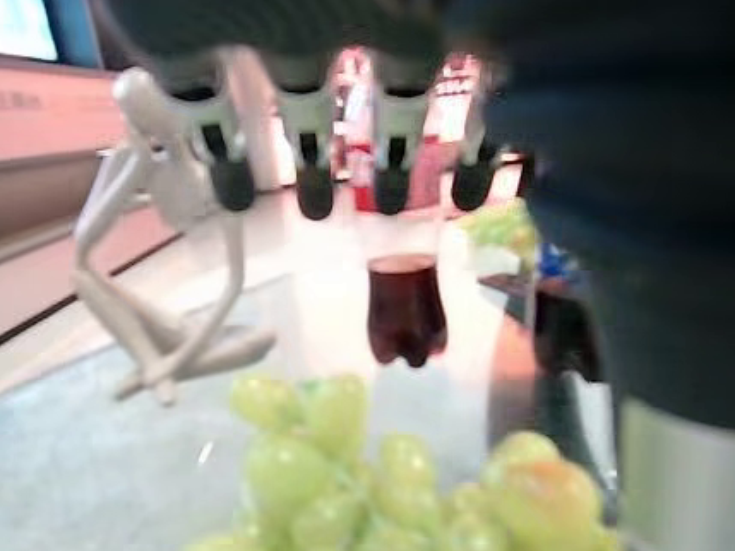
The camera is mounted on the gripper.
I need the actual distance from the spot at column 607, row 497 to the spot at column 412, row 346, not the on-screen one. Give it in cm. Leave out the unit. 15.4
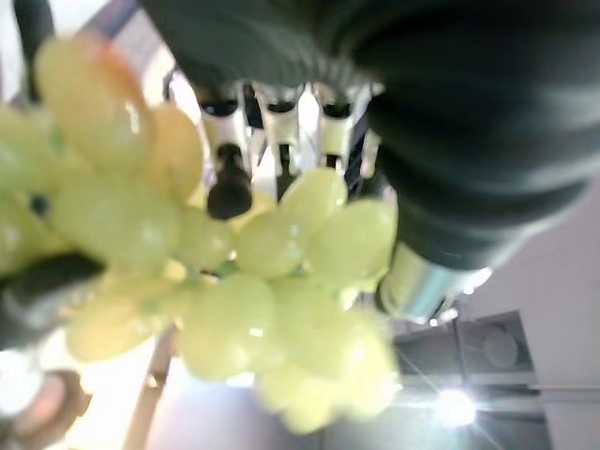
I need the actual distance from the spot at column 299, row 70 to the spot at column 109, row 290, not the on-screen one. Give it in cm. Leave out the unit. 9.7
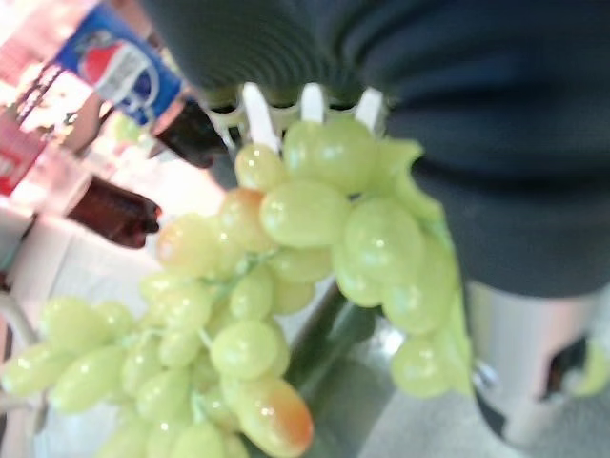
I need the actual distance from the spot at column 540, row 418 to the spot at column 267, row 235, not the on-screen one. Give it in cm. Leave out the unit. 10.0
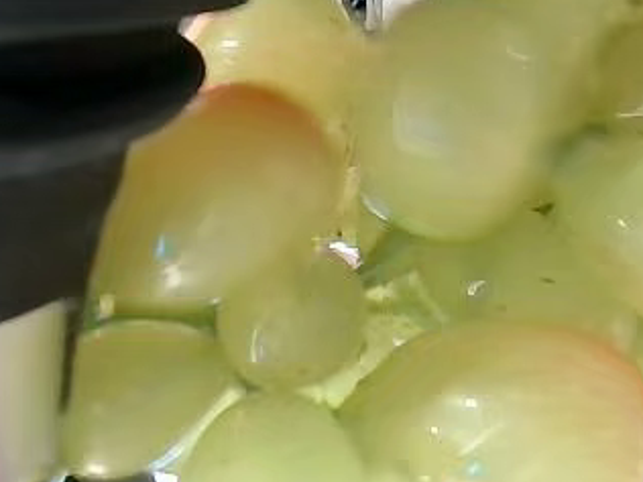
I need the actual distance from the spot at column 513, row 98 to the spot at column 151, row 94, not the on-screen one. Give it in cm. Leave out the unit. 3.8
